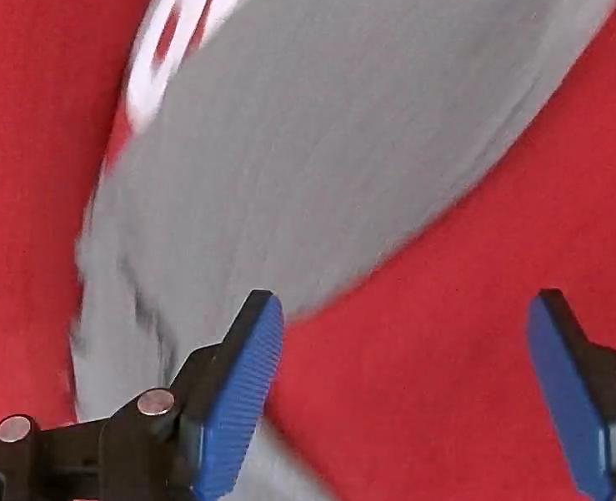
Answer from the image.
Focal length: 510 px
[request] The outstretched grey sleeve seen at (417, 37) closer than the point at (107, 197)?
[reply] yes
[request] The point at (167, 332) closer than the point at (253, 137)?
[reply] no
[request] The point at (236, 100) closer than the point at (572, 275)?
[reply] no
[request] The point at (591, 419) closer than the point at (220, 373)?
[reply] yes
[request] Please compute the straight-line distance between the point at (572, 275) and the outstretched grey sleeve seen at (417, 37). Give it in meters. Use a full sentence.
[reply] The Euclidean distance from the point at (572, 275) to the outstretched grey sleeve seen at (417, 37) measures 0.086 m.
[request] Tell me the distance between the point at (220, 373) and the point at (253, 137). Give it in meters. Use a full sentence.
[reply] The distance from the point at (220, 373) to the point at (253, 137) is 0.134 m.
